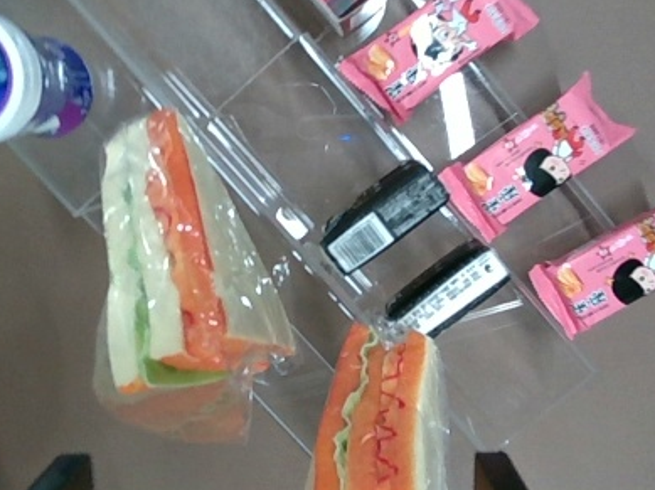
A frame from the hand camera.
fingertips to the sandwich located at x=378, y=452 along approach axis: 119 mm
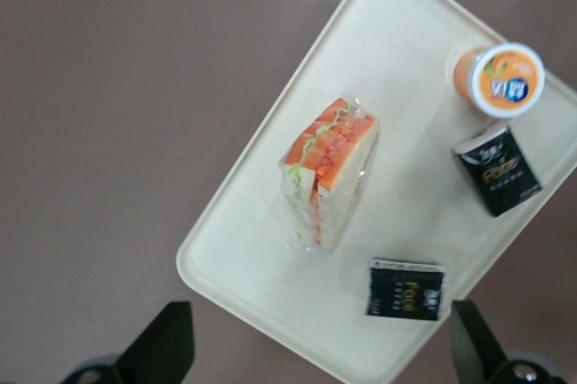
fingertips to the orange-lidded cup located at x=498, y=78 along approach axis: 183 mm
